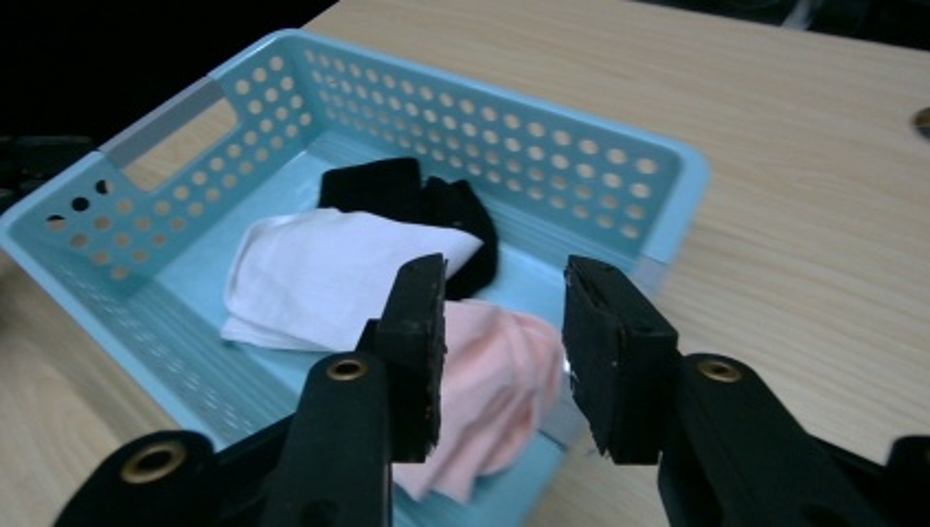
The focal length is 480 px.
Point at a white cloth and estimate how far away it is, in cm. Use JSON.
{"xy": [319, 262], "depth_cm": 25.3}
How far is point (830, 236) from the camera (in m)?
0.272
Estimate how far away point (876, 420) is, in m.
0.213
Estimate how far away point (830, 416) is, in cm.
21.7
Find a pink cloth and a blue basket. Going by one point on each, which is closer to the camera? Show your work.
Pink cloth: at (501, 372), depth: about 22.5 cm
Blue basket: at (121, 236), depth: about 29.0 cm
Compare the depths: 22.5 < 29.0
Closer to the camera: pink cloth
